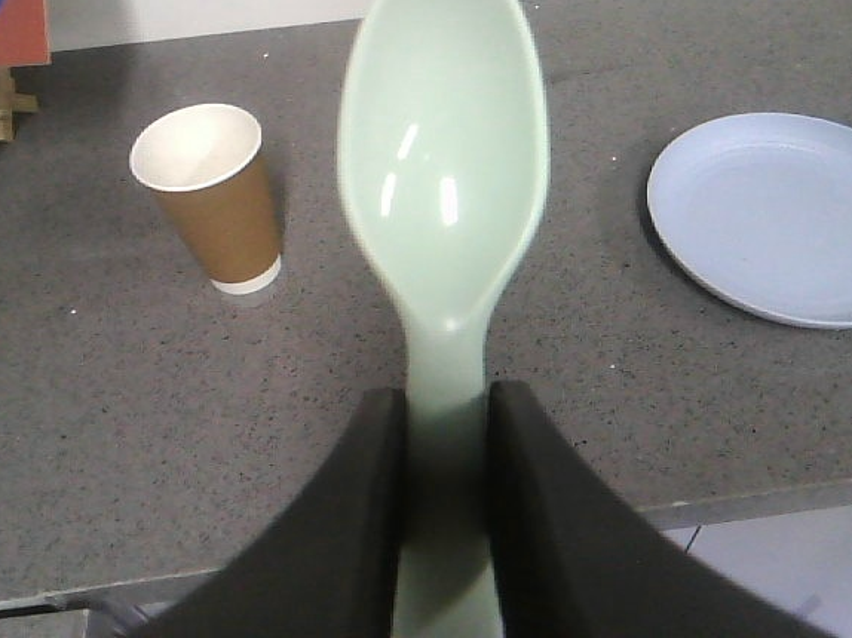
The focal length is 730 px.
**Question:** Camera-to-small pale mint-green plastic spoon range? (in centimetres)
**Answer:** ~15cm

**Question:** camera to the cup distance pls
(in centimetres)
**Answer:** ~55cm

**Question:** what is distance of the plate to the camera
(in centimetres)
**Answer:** ~59cm

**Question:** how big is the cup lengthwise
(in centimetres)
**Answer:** ~14cm

